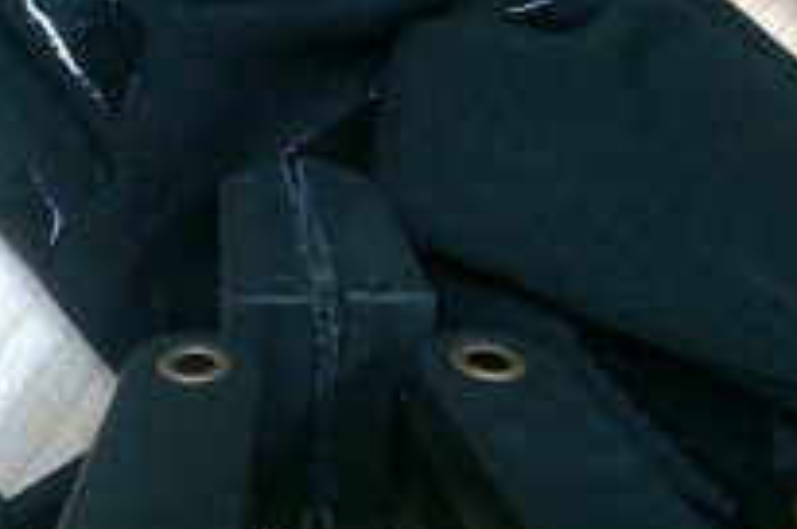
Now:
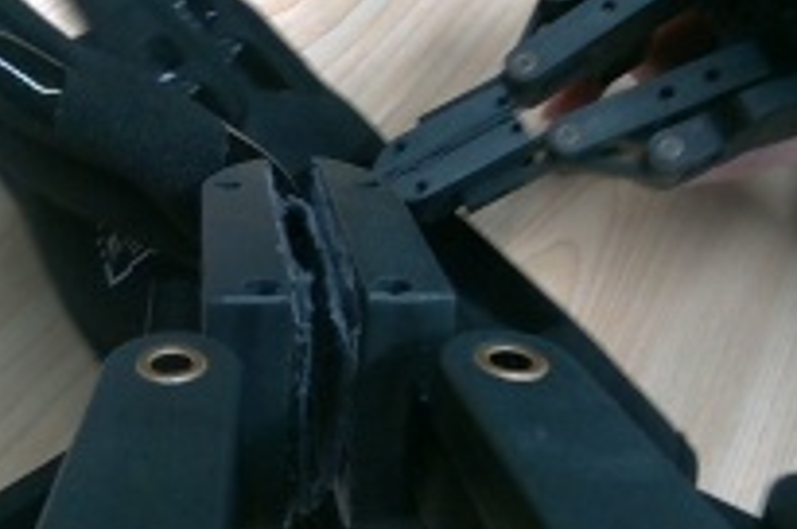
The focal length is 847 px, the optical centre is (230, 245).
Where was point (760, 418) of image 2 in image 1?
out of view
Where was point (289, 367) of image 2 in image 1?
on the gripper
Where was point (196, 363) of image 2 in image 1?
on the gripper
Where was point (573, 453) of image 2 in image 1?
on the gripper
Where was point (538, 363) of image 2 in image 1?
on the gripper
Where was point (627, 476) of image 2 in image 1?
on the gripper
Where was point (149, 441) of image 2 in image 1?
on the gripper
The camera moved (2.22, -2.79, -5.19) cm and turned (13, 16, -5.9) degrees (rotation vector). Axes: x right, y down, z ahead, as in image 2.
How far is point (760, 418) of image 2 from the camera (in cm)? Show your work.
In image 1: out of view, so can't triangulate
Depth by eye ≈ 25.3 cm
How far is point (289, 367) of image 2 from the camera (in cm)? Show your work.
In image 1: it moves with the camera, so can't triangulate
Depth by eye ≈ 8.4 cm
